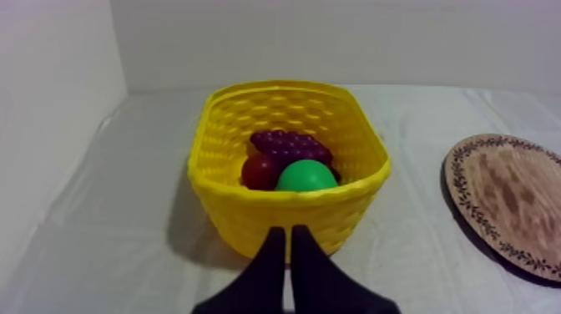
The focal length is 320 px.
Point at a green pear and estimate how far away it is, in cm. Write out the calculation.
Location: (305, 177)
Edges: (280, 175), (333, 175)
Size in pixels = 333 - 280 = 53 px
Real size ~ 6.0 cm
Depth = focal length * real size / size in pixels = 320 * 6.0 / 53 = 36.2 cm
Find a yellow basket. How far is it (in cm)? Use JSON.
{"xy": [227, 134], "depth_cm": 43.3}
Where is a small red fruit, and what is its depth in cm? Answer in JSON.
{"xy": [259, 173], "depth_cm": 38.6}
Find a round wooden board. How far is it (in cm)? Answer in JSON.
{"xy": [505, 202], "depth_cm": 36.0}
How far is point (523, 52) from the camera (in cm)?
61.3
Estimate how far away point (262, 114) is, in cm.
45.1
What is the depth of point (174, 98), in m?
0.67
